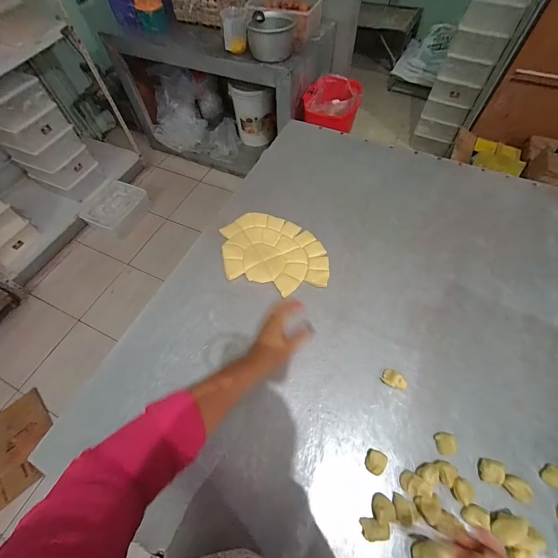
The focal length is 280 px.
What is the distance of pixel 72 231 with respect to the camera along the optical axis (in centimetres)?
186.3

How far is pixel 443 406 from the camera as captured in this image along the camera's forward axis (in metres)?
0.499

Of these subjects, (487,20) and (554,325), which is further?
(487,20)

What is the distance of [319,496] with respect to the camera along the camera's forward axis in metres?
0.440

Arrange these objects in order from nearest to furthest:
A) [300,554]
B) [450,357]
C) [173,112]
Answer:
1. [300,554]
2. [450,357]
3. [173,112]

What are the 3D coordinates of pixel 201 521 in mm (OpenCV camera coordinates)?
(-121, 378, 431)

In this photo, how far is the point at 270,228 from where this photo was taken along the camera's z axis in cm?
70.0

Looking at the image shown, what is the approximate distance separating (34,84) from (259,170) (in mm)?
1511

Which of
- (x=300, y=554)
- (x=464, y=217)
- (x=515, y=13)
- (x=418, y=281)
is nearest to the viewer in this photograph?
(x=300, y=554)

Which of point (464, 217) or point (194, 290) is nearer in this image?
point (194, 290)

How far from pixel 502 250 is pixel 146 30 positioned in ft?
7.356

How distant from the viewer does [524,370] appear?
1.722 ft

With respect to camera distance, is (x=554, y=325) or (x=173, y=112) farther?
(x=173, y=112)

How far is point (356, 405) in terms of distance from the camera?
500 mm

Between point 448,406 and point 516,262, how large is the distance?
0.400 meters

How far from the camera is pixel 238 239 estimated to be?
686 mm

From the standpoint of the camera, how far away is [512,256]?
0.658 m

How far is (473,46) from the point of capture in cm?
168.0

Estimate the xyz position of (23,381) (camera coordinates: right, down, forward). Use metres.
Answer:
(-1.353, 0.542, 1.460)

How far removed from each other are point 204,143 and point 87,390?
2.059 metres

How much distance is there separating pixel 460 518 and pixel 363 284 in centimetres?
41.3

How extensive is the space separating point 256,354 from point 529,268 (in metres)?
0.666

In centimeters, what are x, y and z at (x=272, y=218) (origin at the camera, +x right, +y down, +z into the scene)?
(-1.8, -15.7, 71.6)
